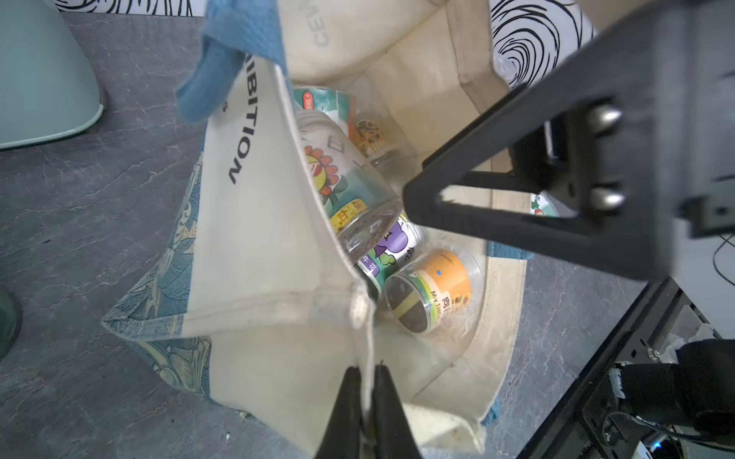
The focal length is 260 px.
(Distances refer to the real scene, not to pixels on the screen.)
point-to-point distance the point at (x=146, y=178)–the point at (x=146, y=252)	8.4 centimetres
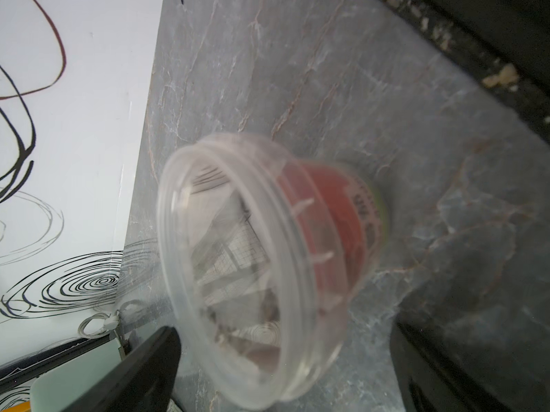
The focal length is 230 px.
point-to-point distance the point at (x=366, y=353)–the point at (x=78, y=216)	47.5 centimetres
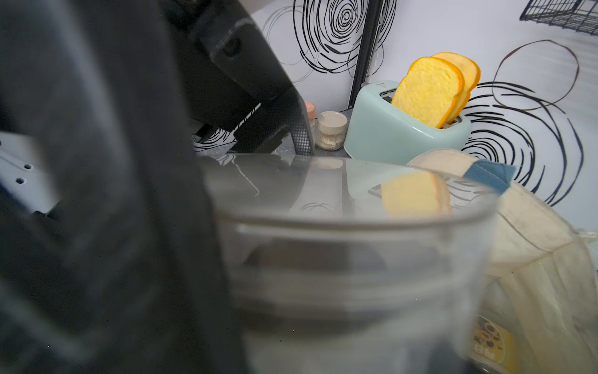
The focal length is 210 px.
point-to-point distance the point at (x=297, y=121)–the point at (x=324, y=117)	47.5 centimetres
